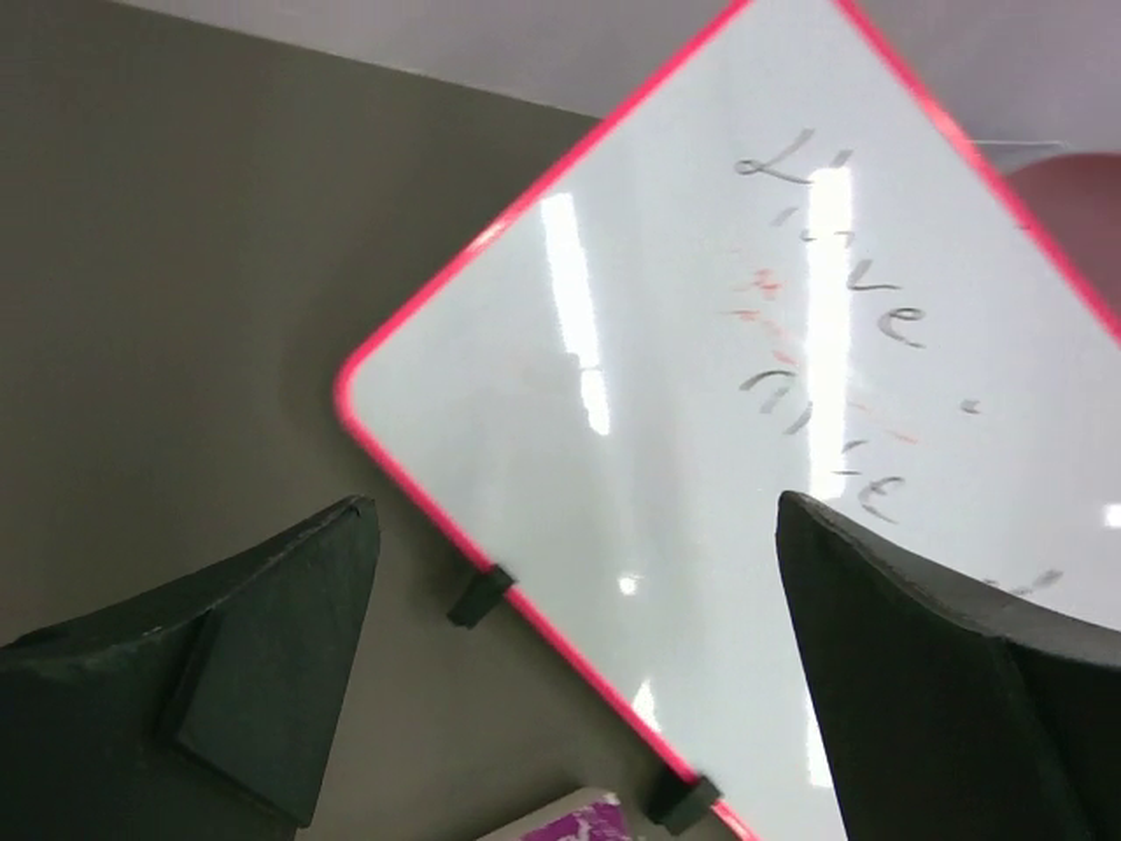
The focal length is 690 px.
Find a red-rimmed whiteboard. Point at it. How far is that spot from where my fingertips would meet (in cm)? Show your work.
Where the fingertips would meet: at (573, 510), depth ≈ 14.9 cm
Red-rimmed whiteboard: at (736, 403), depth ≈ 31.6 cm
Forward = object depth − fingertip depth = 31.6 − 14.9 = 16.7 cm
Right of the fingertips ≈ 7.6 cm
Down from the fingertips ≈ -2.7 cm
Distance = √(forward² + right² + down²) = √(16.7² + 7.6² + (-2.7)²) = 18.5 cm
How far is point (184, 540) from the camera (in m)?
0.292
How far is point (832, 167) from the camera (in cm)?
31.0
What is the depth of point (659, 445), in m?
0.316
